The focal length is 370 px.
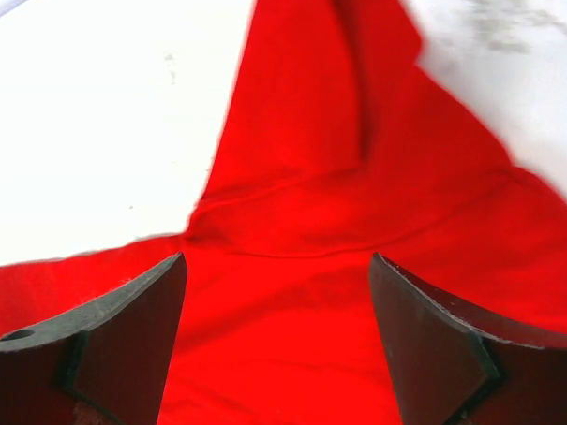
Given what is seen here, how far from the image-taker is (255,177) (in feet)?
0.755

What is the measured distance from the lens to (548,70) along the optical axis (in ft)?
0.514

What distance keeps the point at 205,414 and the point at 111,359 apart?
25.5 cm

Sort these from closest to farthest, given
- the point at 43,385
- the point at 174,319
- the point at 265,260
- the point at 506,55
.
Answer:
the point at 43,385 < the point at 174,319 < the point at 506,55 < the point at 265,260

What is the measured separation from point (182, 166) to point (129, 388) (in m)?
0.184

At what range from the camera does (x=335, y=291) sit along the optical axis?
0.725ft

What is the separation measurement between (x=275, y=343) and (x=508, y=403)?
0.203 meters

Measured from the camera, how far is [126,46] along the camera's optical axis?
25.7 centimetres

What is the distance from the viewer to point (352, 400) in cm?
23.3

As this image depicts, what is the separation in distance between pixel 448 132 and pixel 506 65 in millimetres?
36

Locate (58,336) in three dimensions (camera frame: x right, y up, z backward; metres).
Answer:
(-0.044, -0.025, -0.071)

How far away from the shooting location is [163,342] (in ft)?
0.392

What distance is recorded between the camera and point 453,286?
0.628ft

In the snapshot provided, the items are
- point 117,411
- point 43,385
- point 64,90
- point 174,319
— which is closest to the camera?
point 43,385

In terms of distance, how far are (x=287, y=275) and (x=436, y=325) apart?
0.499ft

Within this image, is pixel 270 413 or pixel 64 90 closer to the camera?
pixel 270 413

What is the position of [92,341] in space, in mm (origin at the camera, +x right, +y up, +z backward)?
(-40, -27, -75)

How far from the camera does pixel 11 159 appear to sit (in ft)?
1.144

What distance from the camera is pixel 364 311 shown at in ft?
0.709

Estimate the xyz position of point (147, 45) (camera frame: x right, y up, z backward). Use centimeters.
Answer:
(-9.3, 11.4, -24.8)

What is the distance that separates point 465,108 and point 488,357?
0.463 feet

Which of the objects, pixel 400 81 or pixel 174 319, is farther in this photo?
pixel 400 81
